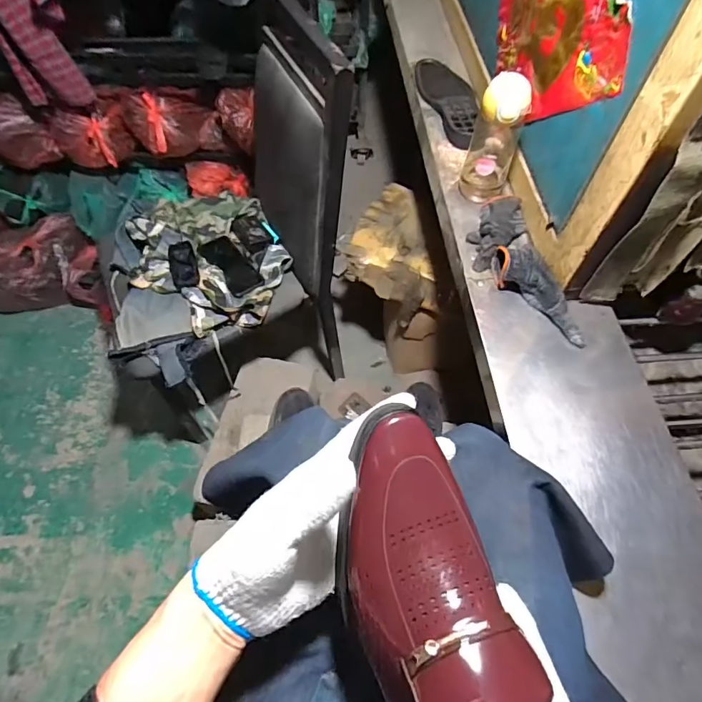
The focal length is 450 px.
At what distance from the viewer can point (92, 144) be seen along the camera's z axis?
1.361 m

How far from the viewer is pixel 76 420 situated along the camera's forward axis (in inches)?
52.72

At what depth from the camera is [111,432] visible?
132.3 centimetres

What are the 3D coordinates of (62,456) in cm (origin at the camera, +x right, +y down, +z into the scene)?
(-82.3, 30.1, 129.1)

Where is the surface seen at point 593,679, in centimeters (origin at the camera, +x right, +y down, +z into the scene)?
(21.6, 29.2, 40.3)

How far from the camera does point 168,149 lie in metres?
1.355

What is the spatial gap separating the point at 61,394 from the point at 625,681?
149.4cm

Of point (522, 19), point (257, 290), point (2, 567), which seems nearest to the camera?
point (522, 19)

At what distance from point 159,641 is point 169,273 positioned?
2.769 feet

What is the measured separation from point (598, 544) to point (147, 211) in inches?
42.14

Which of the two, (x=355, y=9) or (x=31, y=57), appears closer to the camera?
(x=31, y=57)

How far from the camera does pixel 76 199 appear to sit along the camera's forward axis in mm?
1551

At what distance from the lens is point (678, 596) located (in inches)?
19.17

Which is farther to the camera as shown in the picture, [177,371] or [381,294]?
[381,294]

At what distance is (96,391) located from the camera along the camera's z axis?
1.393m

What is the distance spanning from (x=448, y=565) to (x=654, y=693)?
1.172 feet

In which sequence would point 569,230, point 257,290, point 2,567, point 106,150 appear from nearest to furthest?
point 569,230 → point 257,290 → point 2,567 → point 106,150

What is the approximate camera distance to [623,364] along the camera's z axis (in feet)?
2.107

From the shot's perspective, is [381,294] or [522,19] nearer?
[522,19]

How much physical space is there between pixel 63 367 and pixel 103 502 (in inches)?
20.17

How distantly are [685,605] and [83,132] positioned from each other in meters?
1.715

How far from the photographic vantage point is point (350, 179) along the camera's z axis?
2.037 meters

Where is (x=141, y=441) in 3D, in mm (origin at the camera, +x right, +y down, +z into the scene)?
(-607, 261, 1308)
